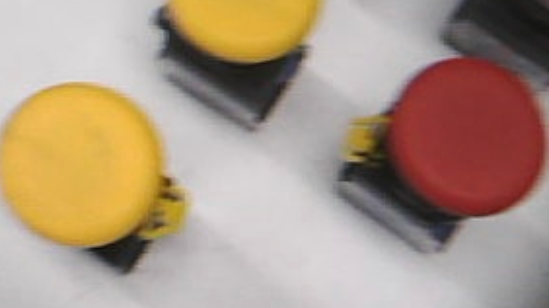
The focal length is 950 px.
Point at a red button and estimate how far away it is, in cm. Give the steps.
Location: (468, 135)
Edges: (412, 80), (525, 193)
Size in pixels = √((525 - 412)² + (193 - 80)²) = 160 px
Physical size ≈ 3.7 cm
Distance from the camera = focal length · physical size / size in pixels = 950 · 3.7 / 160 = 22.0 cm
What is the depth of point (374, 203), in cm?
27.4
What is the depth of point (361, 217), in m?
0.293
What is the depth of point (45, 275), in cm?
28.1
